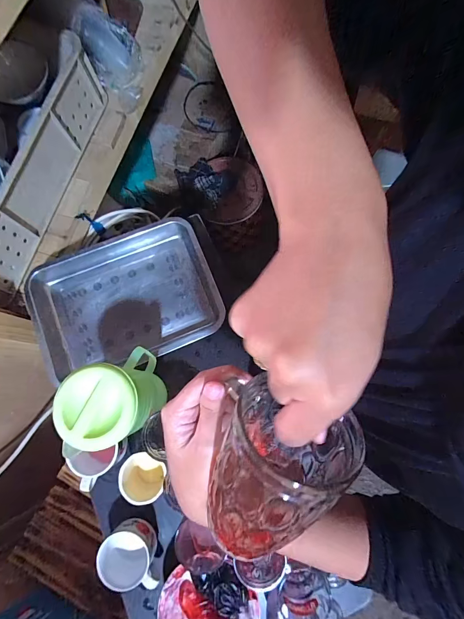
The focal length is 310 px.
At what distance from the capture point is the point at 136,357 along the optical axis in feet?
1.548

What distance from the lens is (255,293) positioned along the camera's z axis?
0.516 feet

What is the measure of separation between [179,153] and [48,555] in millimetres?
1415

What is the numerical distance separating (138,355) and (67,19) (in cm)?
89.1

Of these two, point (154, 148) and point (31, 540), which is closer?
point (31, 540)

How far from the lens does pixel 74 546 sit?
650mm

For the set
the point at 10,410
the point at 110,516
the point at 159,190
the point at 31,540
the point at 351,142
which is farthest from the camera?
the point at 159,190

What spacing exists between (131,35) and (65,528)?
1.180m

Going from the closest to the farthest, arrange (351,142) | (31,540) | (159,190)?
1. (351,142)
2. (31,540)
3. (159,190)

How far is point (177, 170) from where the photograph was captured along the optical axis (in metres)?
1.301

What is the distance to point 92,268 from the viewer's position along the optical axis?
662mm

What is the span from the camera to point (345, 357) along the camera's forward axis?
0.130 meters

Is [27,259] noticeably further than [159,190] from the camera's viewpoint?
No

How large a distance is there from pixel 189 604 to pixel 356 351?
0.607 metres

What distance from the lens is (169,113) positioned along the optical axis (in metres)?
1.540

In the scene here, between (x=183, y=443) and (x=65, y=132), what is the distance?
0.767 meters

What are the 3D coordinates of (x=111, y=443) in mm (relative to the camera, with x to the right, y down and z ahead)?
(-157, 174, 404)

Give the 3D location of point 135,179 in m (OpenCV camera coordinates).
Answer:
(-0.396, -0.535, 1.292)

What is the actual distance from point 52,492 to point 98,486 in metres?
0.199

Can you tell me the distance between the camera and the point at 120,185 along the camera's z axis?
125.8 cm

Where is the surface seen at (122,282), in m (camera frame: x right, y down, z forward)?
(-0.231, -0.057, 0.660)

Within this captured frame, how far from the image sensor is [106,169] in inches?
31.54

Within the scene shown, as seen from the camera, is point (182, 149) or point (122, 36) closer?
point (122, 36)
